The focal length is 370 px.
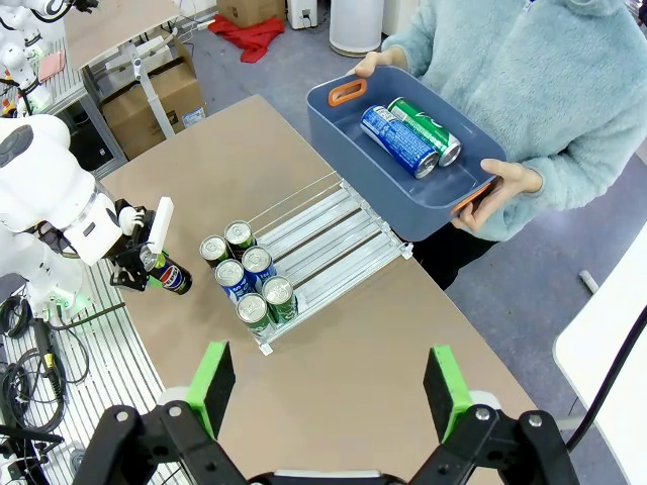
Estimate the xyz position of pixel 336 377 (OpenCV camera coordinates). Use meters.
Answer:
(0.028, 0.245, 0.672)

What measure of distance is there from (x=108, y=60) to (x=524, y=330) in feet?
10.535

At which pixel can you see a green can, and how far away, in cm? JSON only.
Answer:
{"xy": [425, 130], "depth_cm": 55.1}

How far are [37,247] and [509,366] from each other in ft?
6.277

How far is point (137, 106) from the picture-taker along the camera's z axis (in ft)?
5.852

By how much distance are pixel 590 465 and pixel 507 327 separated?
0.914 m

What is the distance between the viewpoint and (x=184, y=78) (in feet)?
6.148

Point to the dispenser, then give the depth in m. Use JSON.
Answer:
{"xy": [333, 228], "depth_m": 0.813}

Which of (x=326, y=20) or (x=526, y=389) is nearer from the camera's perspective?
(x=526, y=389)

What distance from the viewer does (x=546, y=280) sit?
5.633 ft

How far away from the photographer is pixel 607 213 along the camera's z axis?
188.7 cm

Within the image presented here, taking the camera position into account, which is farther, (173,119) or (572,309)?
(173,119)

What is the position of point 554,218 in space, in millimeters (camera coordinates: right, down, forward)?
(1405, -193, 1880)

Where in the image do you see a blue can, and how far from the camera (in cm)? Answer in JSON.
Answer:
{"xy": [396, 138], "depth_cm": 56.1}

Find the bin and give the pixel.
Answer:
[344, 126]

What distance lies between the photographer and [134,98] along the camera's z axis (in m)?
1.812

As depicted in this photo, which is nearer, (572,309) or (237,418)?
(237,418)

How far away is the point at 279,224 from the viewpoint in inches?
32.55

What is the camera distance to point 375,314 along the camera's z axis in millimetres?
726

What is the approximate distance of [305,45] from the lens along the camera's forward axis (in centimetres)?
252.9

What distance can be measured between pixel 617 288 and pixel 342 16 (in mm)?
2318
